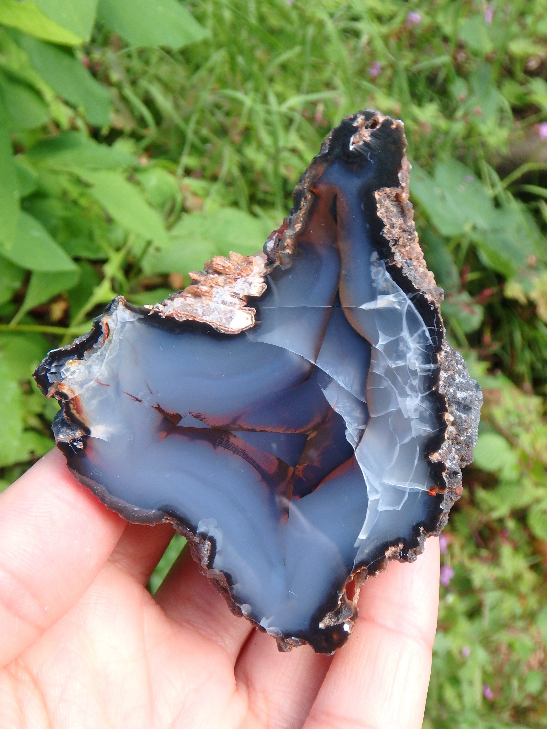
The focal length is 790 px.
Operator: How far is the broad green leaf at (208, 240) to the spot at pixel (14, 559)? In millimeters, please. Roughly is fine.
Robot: 140
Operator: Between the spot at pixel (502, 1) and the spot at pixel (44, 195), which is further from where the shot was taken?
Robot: spot at pixel (502, 1)
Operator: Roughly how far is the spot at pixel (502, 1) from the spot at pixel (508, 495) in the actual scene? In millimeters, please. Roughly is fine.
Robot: 250
